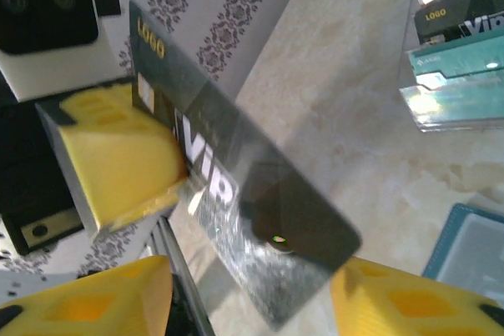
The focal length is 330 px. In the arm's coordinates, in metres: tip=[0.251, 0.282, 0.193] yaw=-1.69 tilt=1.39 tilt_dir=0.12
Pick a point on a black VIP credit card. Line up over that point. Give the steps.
Black VIP credit card: at (281, 240)
Going straight down, the gripper lands at: (251, 272)
Error right in the image ≈ 0.023 m
Error up in the image ≈ -0.003 m
Image right, in the arm's axes = (cos(yaw), sin(yaw)) = (cos(-1.69), sin(-1.69)) = (-0.119, -0.993)
Image up, in the arm's axes = (-sin(yaw), cos(yaw)) = (0.993, -0.119)
Move = error right * image right + error up * image up = 0.023 * (-0.119, -0.993) + (-0.003) * (0.993, -0.119) = (-0.006, -0.022) m
Goal = tip + move = (0.251, 0.282) + (-0.006, -0.022) = (0.245, 0.260) m
Distance to move = sqrt((-0.006)^2 + (-0.022)^2) = 0.023 m
Lined up already (within 0.02 m)? 0.023 >= 0.02, so no
